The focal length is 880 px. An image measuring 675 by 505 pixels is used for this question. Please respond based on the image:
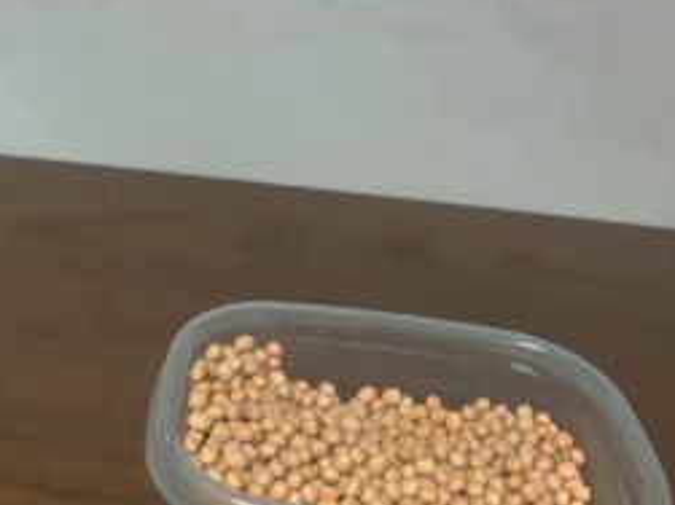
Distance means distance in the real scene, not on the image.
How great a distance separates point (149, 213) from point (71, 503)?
0.263 meters

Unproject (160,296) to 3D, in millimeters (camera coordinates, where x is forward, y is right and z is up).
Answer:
(463, -97, -24)

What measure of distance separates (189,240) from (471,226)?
190 millimetres

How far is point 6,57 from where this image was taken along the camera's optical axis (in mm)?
561

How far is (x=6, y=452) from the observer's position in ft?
1.111

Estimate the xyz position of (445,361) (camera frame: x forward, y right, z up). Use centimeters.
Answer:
(33.6, 3.9, -4.1)

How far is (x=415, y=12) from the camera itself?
564 millimetres

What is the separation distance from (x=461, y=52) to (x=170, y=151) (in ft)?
0.654

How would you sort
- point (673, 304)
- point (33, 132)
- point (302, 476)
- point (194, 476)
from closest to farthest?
1. point (194, 476)
2. point (302, 476)
3. point (673, 304)
4. point (33, 132)

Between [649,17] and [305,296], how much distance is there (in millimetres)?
277

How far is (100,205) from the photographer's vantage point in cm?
55.2

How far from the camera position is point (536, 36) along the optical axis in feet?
1.886

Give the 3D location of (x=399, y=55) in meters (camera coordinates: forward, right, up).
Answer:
(0.576, 0.036, 0.124)

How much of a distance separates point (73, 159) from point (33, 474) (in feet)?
1.033

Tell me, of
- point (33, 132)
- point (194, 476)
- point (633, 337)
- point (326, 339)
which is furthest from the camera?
point (33, 132)

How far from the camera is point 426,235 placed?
575 mm

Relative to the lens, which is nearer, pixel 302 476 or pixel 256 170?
pixel 302 476

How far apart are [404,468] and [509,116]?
0.361 m

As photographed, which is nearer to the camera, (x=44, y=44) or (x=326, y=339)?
(x=326, y=339)

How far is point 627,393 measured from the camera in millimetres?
444

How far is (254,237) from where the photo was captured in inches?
21.26

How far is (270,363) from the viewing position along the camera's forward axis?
0.316 m

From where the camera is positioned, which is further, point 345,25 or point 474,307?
point 345,25
